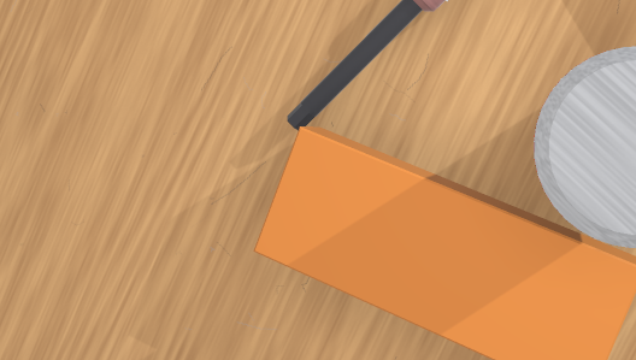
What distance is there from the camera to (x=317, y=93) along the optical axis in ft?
1.118

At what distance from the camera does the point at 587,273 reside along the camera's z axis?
0.296 metres

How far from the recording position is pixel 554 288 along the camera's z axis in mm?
300

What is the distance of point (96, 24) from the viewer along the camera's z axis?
387mm

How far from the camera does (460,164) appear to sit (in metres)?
0.337

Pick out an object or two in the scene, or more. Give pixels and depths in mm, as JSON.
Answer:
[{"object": "block", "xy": [451, 260], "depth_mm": 312}]

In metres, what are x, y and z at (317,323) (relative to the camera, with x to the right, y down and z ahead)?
(0.000, 0.066, 0.362)

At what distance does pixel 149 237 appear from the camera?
38.5 centimetres

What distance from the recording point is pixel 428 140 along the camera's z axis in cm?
34.1

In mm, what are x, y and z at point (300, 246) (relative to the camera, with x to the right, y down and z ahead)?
(-7, 28, 331)

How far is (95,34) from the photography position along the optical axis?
0.388 meters
